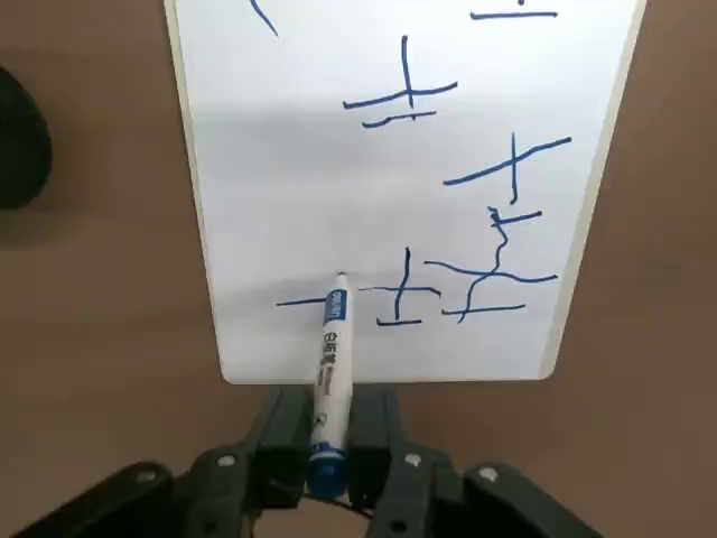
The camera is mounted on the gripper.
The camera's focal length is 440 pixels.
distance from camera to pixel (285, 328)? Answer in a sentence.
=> Relative to the camera, pixel (285, 328) sits at a depth of 27.0cm.
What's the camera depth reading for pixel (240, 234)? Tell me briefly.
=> From the lens, pixel (240, 234) is about 24.3cm away.
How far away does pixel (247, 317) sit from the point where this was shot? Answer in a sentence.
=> The distance between the camera and pixel (247, 317) comes out to 26.6cm.
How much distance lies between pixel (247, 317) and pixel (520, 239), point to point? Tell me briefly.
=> From pixel (247, 317) to pixel (520, 239) it is 16.9cm.
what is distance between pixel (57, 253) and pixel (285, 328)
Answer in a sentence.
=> In the real scene, pixel (57, 253) and pixel (285, 328) are separated by 13.6cm, point to point.
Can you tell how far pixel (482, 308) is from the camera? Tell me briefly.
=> Measured from the camera, pixel (482, 308) is 26.8cm away.
